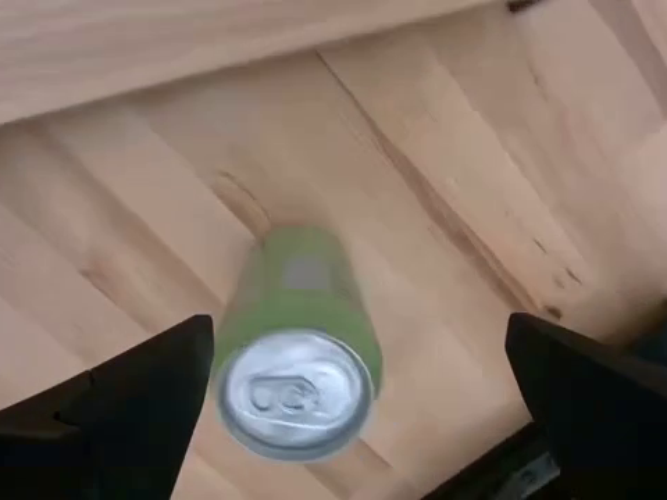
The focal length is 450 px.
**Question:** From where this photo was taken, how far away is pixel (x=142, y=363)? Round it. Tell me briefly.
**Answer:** Close to 8 centimeters.

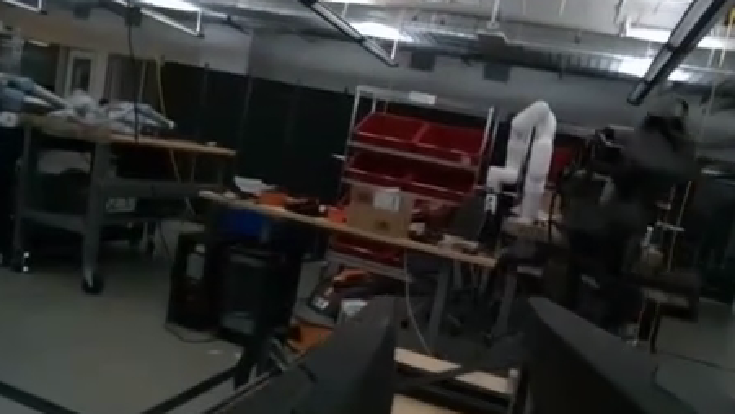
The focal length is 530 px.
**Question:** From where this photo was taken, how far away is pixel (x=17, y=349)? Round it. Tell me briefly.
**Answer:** Close to 257 centimeters.

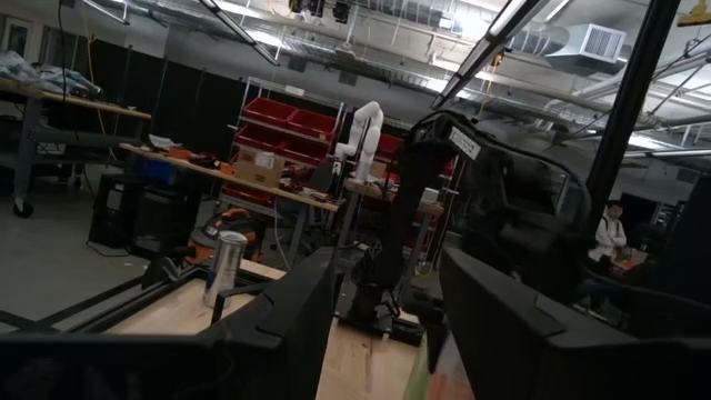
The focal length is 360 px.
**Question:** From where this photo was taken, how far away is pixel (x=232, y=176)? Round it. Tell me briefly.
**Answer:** Close to 285 centimeters.

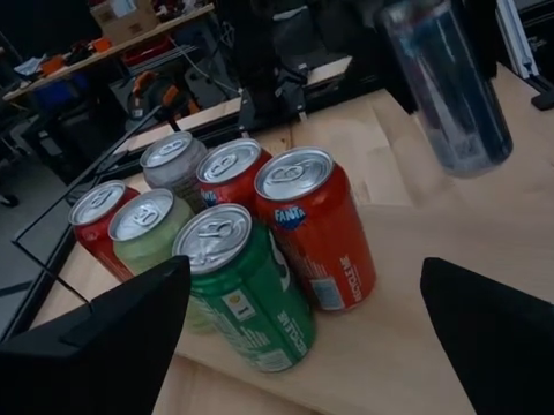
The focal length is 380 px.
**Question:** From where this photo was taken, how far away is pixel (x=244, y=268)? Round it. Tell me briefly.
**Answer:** Close to 21 centimeters.

